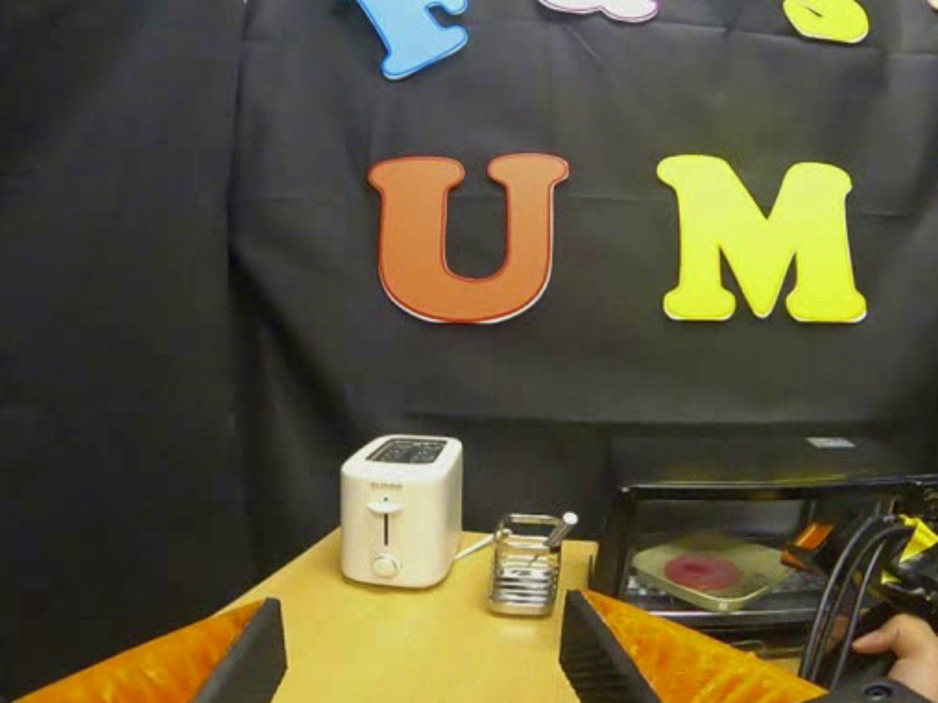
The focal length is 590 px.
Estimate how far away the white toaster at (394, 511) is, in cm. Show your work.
True size ~ 13.0 cm
Edge pixels: (340, 511), (460, 511)
Size in the image = 460 - 340 = 120 px
Depth = focal length * true size / size in the image = 590 * 13.0 / 120 = 63.9 cm
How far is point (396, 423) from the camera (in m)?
0.91
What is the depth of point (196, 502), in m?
0.84
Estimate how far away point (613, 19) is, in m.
0.84
